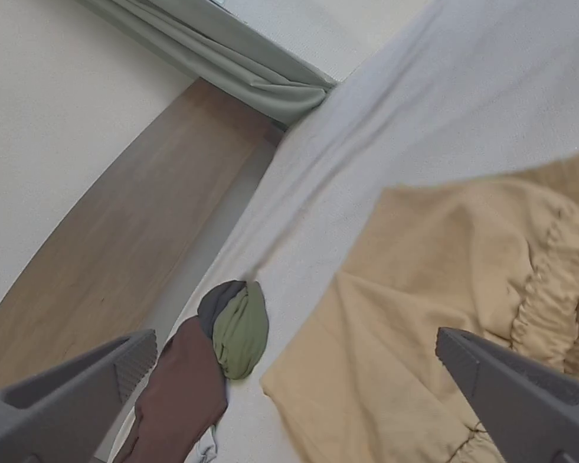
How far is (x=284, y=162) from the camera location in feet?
3.147

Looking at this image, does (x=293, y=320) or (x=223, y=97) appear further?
(x=223, y=97)

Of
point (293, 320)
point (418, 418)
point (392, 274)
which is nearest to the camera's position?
point (418, 418)

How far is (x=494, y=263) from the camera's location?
0.138 m

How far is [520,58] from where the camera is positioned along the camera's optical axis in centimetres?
23.8

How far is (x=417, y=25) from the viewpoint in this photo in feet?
2.051

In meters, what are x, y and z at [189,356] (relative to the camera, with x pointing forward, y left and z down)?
(0.487, 0.165, 0.210)

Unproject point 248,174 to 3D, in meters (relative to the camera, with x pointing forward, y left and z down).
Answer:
(1.203, 0.167, -0.225)

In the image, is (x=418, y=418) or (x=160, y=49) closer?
(x=418, y=418)

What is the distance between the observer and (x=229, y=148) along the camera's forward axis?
1.182 m

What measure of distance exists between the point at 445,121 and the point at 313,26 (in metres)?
0.929

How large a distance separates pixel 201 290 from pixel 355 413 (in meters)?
0.723

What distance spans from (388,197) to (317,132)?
58.9 cm

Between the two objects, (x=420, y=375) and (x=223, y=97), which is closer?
(x=420, y=375)

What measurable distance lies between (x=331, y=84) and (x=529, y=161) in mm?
1016

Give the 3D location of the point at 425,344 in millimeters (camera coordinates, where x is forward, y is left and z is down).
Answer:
(150, -70, 60)

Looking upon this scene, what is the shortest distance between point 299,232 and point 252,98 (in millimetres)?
827

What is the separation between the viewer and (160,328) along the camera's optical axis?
914 mm

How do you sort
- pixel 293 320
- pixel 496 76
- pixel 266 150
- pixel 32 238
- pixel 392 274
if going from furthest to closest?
pixel 266 150
pixel 32 238
pixel 293 320
pixel 496 76
pixel 392 274

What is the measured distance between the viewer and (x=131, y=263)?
905 mm

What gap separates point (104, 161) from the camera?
97.1 cm

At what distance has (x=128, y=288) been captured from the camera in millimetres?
881

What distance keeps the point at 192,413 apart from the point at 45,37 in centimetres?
148.7
